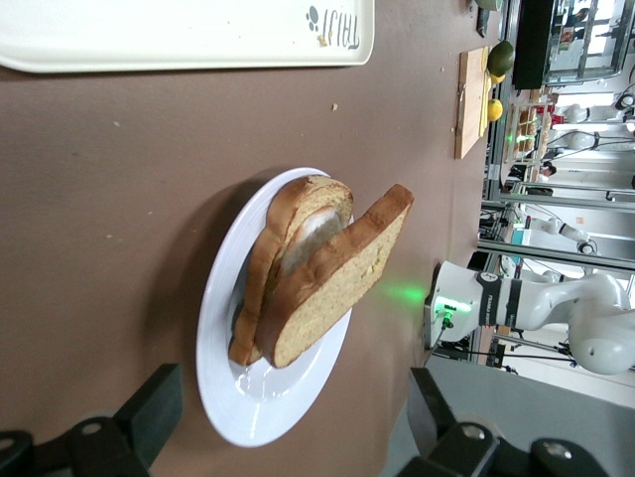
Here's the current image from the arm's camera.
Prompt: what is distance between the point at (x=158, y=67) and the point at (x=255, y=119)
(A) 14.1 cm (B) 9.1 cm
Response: (B) 9.1 cm

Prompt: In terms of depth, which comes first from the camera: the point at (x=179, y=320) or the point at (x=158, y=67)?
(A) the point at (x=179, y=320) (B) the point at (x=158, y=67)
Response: (B) the point at (x=158, y=67)

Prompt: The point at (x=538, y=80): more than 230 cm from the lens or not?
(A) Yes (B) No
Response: (B) No

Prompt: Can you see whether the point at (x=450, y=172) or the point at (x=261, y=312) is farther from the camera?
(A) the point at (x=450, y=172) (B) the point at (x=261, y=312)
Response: (A) the point at (x=450, y=172)

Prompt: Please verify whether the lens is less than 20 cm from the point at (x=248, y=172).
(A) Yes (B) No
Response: (B) No

